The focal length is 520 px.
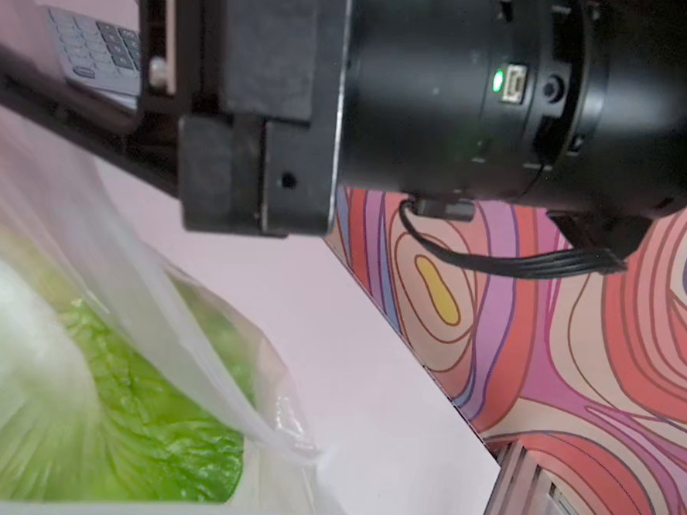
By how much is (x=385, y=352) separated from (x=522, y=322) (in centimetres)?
16.4

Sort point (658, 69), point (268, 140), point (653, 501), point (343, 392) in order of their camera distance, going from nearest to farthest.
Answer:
point (268, 140)
point (658, 69)
point (343, 392)
point (653, 501)

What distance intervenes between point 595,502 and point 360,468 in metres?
0.351

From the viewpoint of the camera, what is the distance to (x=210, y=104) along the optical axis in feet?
0.378

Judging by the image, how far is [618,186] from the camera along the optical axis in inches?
5.17

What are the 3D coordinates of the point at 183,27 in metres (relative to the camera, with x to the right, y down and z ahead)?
(-0.031, -0.043, 0.111)

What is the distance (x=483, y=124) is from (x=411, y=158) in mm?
18

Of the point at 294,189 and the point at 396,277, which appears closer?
the point at 294,189

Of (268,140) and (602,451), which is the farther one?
(602,451)

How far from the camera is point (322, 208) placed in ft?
0.324

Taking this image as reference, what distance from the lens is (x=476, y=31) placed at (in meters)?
0.115

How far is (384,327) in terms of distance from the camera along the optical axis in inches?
24.02

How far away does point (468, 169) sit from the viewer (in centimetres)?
12.6

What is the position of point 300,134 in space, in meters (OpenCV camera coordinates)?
(-0.007, -0.020, 0.096)

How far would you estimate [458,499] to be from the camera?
0.532 meters

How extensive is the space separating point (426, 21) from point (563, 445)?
626mm

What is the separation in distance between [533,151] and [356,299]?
489mm

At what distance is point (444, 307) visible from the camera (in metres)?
0.641

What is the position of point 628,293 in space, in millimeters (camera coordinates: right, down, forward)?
(299, 36, 517)

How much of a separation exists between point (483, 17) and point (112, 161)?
0.287 ft

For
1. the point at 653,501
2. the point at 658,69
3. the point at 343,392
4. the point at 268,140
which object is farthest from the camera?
the point at 653,501

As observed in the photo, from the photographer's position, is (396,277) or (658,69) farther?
(396,277)

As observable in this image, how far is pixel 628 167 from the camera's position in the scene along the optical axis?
0.128 meters
